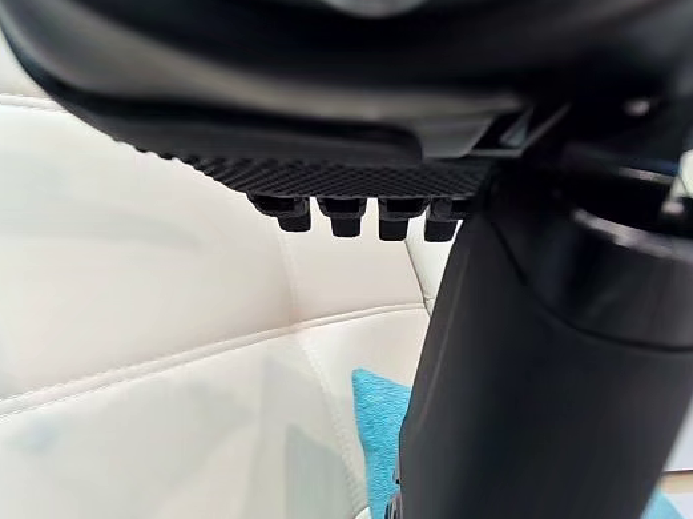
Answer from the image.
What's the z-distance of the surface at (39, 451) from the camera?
That's 217 millimeters.
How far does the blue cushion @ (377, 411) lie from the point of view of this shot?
It's 316 millimeters away.
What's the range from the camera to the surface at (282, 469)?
Maybe 270 millimeters.
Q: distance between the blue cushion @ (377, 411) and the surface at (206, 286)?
165 millimeters or so.
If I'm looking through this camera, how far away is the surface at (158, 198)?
283 millimeters from the camera.
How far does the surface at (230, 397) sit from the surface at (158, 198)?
roughly 142 millimeters
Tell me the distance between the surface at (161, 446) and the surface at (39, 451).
Just about 58 millimeters.
